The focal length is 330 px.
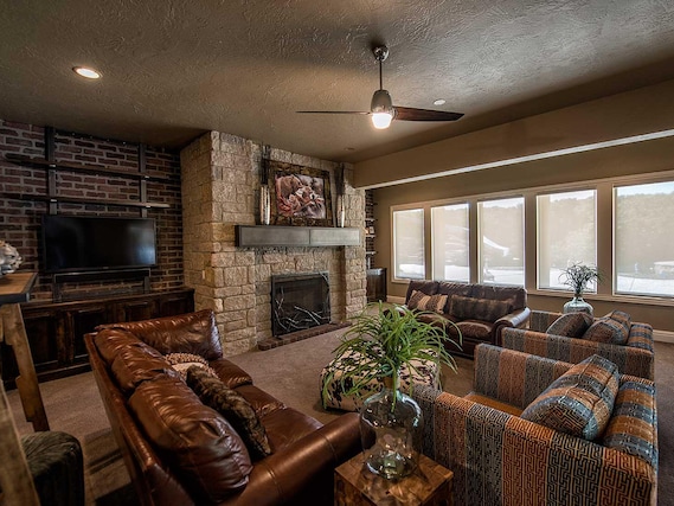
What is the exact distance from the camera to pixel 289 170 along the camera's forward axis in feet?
16.0

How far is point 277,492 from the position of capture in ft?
3.97

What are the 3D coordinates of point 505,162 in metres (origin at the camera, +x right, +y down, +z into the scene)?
(2.09, -1.11, 3.96)

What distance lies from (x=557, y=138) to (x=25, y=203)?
577 centimetres

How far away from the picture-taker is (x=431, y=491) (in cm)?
116

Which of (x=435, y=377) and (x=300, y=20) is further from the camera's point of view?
(x=435, y=377)

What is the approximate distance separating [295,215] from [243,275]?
47.5 inches

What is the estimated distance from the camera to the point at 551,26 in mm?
2065

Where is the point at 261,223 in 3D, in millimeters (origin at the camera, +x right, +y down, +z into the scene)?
(-1013, -399, 4470)

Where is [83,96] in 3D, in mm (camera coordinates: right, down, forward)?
(-2252, -1393, 3021)

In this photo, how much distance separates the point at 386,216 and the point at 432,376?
5.36 m

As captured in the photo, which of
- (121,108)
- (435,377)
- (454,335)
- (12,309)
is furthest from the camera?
(454,335)

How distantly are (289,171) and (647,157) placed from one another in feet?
15.9

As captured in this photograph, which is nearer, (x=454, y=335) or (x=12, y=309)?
(x=12, y=309)

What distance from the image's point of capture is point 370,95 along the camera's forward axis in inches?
119

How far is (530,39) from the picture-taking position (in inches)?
86.6

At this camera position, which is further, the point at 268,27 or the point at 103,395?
the point at 268,27

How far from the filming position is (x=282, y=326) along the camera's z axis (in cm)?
479

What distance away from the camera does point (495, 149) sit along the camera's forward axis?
3.89 meters

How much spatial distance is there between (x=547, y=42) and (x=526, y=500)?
273 cm

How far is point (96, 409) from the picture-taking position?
9.52 ft

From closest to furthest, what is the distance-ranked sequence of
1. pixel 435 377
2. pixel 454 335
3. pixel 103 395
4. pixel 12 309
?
pixel 103 395, pixel 12 309, pixel 435 377, pixel 454 335

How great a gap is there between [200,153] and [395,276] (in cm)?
484
